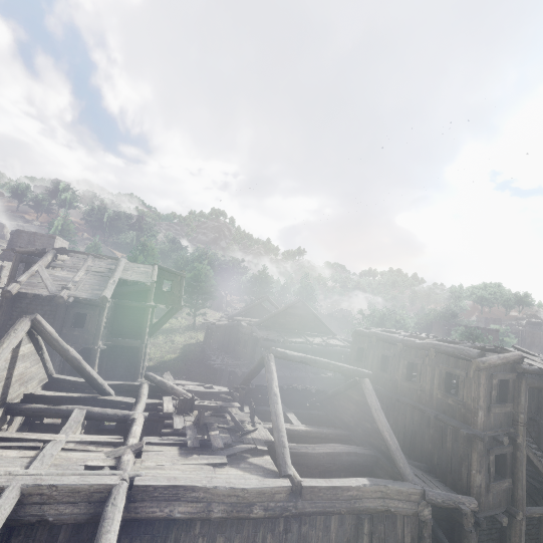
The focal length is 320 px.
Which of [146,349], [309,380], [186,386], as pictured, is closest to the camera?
[186,386]

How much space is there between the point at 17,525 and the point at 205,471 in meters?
4.33

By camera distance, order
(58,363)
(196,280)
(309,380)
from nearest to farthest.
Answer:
(58,363) → (309,380) → (196,280)

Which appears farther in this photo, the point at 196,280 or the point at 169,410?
the point at 196,280

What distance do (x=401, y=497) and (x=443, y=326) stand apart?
40.4 m

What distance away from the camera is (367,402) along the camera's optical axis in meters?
14.0

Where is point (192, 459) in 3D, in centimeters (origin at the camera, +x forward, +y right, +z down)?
(1000, -243, 586)

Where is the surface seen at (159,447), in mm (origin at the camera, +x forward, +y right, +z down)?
(10541, -3622, 5764)

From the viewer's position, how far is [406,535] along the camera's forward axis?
10068mm

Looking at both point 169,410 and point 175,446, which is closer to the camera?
point 175,446

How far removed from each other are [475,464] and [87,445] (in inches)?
533

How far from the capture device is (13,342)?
10906mm

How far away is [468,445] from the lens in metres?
12.1

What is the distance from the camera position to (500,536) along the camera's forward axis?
14.4 meters

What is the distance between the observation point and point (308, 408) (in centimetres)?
1888

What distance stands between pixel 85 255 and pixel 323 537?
76.7 ft

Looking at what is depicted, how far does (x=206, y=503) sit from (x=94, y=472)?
118 inches

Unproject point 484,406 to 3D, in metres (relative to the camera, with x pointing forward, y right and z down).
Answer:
(12.19, 8.32, 5.36)

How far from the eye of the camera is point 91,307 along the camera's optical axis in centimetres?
2041

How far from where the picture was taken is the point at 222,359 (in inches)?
1048

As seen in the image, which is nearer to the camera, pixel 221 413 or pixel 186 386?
pixel 221 413

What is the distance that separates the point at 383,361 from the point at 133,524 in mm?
13890

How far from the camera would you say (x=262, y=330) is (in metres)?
28.0
